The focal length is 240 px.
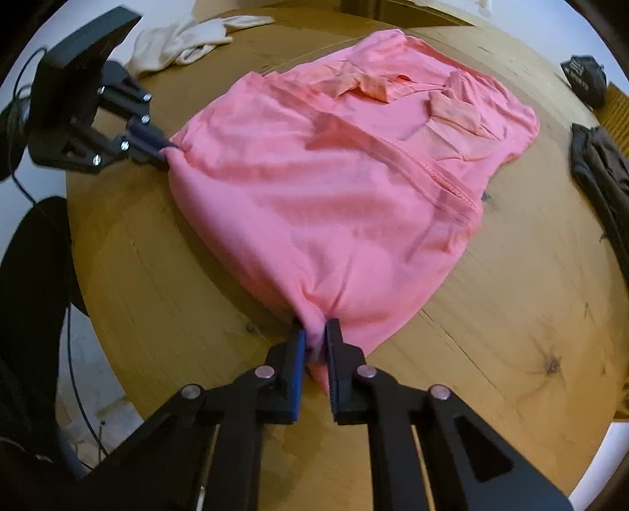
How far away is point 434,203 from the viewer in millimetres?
137

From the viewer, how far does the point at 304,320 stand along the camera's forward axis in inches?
4.37

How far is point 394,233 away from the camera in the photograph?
0.133 metres

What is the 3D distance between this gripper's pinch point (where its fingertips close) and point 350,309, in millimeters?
24

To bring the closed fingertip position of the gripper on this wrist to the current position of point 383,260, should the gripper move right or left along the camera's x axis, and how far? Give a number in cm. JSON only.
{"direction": "right", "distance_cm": 3.7}

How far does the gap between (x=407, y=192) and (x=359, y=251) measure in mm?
52

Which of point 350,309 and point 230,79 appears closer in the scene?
point 350,309

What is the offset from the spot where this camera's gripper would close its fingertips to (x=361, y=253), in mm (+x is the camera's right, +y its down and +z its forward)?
(24, -42, 0)

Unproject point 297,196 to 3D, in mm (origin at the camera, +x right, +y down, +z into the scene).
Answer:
(-10, -40, 139)

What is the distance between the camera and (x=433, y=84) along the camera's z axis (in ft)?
0.622

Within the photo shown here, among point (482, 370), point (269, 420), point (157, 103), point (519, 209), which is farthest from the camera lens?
point (157, 103)

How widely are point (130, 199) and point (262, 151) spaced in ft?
0.420

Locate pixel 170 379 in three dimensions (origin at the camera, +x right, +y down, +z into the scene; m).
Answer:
(-0.088, 0.071, 0.117)

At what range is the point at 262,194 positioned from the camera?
5.57 inches

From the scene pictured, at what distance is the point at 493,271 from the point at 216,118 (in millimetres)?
246

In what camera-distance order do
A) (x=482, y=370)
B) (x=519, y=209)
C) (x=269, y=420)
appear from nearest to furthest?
1. (x=269, y=420)
2. (x=482, y=370)
3. (x=519, y=209)

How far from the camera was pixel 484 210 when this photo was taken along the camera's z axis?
14.4 centimetres

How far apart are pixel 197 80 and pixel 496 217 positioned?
36.1 centimetres

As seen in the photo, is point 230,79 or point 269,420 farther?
point 230,79

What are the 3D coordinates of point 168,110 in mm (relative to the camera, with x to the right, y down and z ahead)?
(-168, -178, 201)

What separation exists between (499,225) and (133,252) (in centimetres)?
27.3

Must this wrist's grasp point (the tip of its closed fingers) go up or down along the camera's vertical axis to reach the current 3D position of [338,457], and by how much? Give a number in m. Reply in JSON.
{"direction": "down", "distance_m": 0.072}

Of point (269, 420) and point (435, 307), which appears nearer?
point (269, 420)

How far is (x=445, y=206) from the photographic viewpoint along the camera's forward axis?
0.135m

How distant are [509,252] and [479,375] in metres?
0.088

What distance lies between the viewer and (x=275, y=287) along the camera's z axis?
0.119 m

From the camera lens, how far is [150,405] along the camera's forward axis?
0.110 meters
